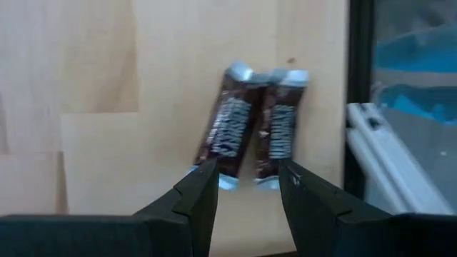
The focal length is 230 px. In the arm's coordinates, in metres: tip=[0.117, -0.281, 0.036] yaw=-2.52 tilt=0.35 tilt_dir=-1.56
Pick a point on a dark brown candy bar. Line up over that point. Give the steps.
Dark brown candy bar: at (286, 88)
Going straight down, the gripper lands at: (236, 159)
Gap right in the picture: about 0.033 m
Gap up in the picture: about 0.043 m
Picture right, in the arm's axes = (cos(yaw), sin(yaw)) = (cos(-2.52), sin(-2.52)) = (-0.813, -0.582)
Picture up, in the arm's axes = (-sin(yaw), cos(yaw)) = (0.582, -0.813)
Move = gap right * picture right + gap up * picture up = 0.033 * (-0.813, -0.582) + 0.043 * (0.582, -0.813) = (-0.002, -0.054) m
Target = tip + move = (0.117, -0.281) + (-0.002, -0.054) = (0.115, -0.335) m
Distance to move = sqrt((-0.002)^2 + (-0.054)^2) = 0.054 m
Lined up already (within 0.02 m)? 0.054 >= 0.02, so no
